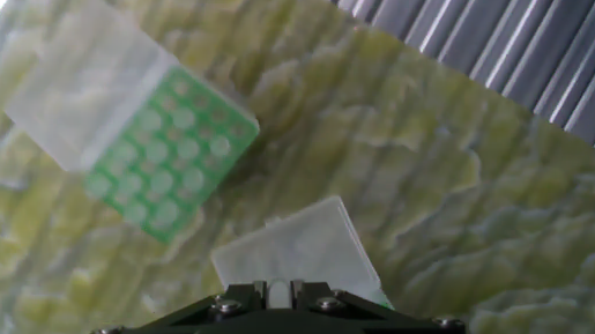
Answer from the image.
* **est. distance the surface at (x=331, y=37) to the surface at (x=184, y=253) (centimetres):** 27.6
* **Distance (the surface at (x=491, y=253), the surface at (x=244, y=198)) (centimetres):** 27.7
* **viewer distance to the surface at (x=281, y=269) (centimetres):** 57.0
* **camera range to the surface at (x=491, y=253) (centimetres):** 58.2
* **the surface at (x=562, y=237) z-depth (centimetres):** 58.4
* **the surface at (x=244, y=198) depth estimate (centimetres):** 55.6
